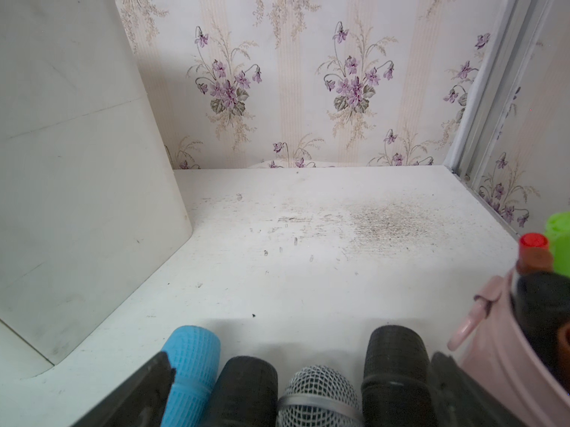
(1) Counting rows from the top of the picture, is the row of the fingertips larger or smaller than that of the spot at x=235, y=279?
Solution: Larger
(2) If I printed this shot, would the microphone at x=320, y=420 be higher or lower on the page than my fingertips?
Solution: Lower
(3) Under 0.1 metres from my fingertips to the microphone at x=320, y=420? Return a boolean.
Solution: True
